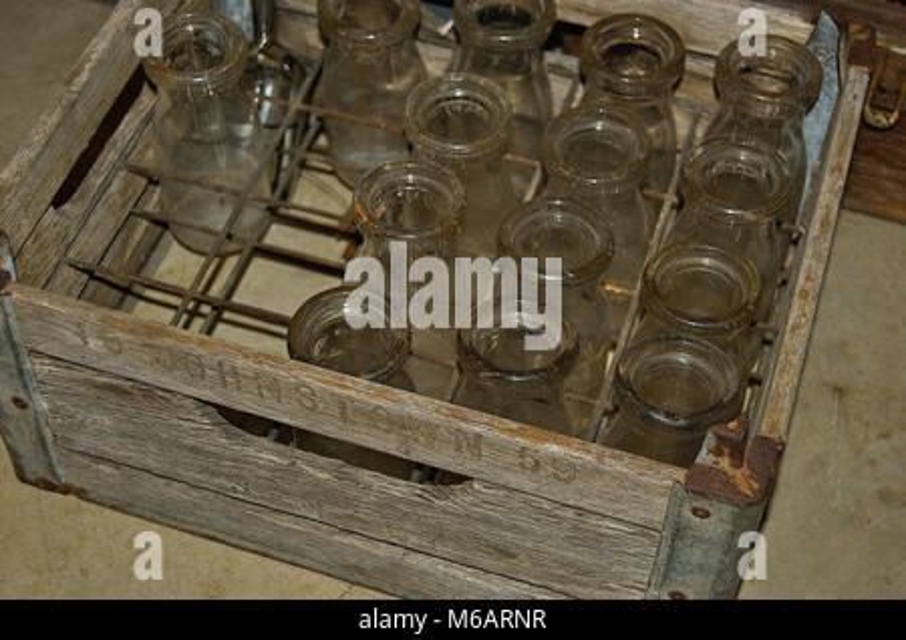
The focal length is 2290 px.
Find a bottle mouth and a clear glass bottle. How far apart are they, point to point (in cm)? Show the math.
Bottle mouth: at (679, 383), depth ≈ 95.6 cm
Clear glass bottle: at (206, 131), depth ≈ 110.1 cm
Gap in the image plane ≈ 24.3 cm
Depth gap = 110.1 - 95.6 = 14.5 cm
Straight-line distance = √(gap in the image plane² + depth gap²) = √(24.3² + 14.5²) = 28.3 cm
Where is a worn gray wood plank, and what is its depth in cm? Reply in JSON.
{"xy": [349, 411], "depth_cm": 92.7}
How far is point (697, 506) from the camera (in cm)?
89.8
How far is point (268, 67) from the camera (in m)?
1.159
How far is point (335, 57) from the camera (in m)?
1.108
